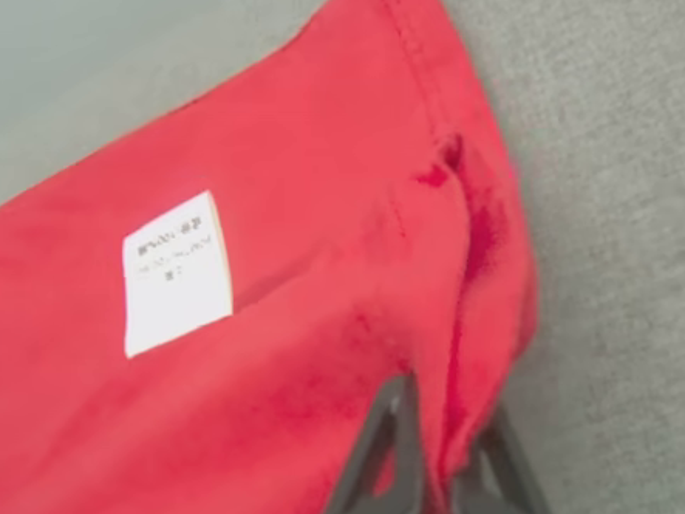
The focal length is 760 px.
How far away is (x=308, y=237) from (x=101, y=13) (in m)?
0.57

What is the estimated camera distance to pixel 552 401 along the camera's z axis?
0.16 m

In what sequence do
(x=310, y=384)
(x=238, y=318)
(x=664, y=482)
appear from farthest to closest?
(x=238, y=318) > (x=310, y=384) > (x=664, y=482)

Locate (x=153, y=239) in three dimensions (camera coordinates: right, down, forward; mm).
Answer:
(-60, -5, 256)

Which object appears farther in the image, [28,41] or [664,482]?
[28,41]

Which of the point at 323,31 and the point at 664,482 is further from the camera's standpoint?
the point at 323,31

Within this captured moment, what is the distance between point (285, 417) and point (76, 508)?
5.7 cm

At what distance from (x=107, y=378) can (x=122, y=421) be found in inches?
1.20

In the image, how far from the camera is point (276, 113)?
0.854ft

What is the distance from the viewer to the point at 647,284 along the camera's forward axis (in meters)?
0.16

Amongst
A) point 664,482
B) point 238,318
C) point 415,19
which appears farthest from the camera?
point 415,19

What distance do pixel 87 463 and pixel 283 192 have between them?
3.71 inches

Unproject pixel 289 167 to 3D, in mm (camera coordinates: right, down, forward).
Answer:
(-15, -27, 239)

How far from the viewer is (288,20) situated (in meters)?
0.33

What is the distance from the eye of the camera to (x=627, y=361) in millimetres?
153

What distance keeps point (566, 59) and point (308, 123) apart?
81 millimetres

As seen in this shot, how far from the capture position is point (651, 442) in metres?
0.14

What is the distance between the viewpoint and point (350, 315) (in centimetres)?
17.1

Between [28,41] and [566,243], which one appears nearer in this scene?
[566,243]

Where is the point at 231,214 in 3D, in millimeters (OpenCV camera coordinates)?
(-33, -13, 241)

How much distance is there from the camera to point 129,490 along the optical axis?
0.18m

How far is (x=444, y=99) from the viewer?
219 millimetres

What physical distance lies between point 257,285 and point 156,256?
5.1 cm
